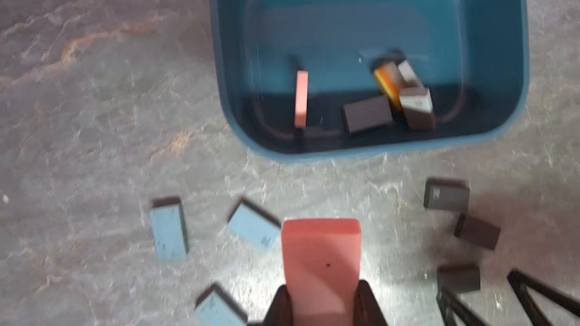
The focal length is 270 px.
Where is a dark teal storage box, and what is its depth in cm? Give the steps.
Location: (224, 30)
Edges: (213, 44), (526, 17)
Apparent span = sqrt((526 - 213)^2 + (44 - 17)^2) = 314 px
Real span ≈ 24.5 cm
Depth = focal length * real span / apparent span = 270 * 24.5 / 314 = 21.1 cm
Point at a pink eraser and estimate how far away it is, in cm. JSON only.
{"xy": [319, 258], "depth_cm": 8.6}
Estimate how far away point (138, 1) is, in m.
0.235
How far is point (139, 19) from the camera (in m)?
0.236
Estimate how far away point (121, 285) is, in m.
0.241
